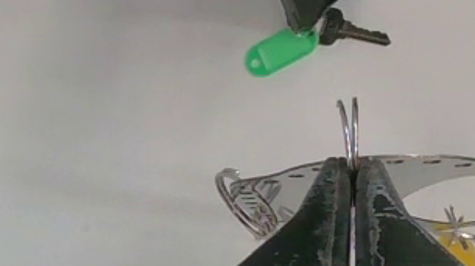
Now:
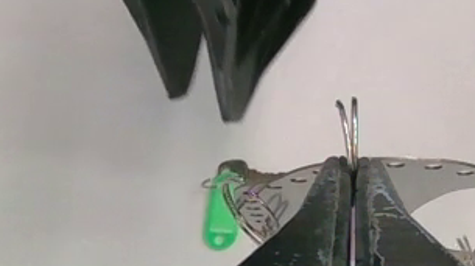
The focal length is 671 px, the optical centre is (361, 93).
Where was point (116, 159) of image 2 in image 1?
out of view
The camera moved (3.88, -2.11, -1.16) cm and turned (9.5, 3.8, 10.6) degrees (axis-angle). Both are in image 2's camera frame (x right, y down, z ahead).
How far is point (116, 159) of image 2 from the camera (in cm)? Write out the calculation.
In image 1: out of view, so can't triangulate
Estimated depth ≈ 45.2 cm
